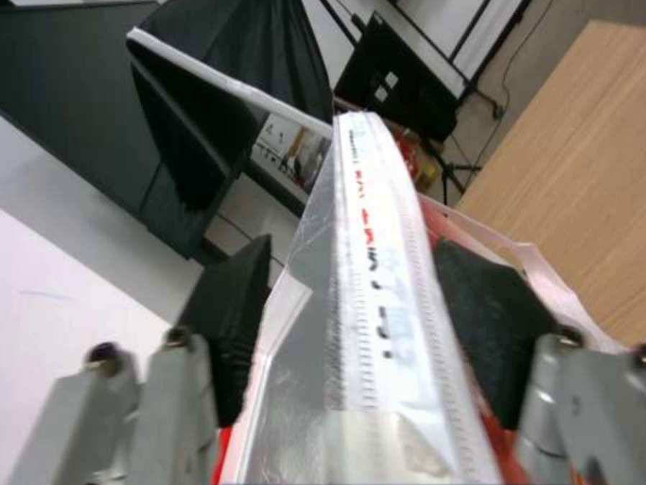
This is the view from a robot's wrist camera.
The picture puts point (204, 67) at a depth of 1.053 meters.
The z-distance from the camera to point (212, 99) is 1.197 meters.
Of point (321, 109) and point (414, 68), nearest the camera position is point (321, 109).
Point (321, 109) and point (212, 99) sit about 0.380 meters from each other.
Measured from the camera, point (253, 77) sits behind point (9, 290) by 0.273 meters.
Seen from the camera, point (238, 110) lies at a depth of 1.269 meters.
The vector from point (414, 68) to point (9, 290) has a length of 2.391 meters.
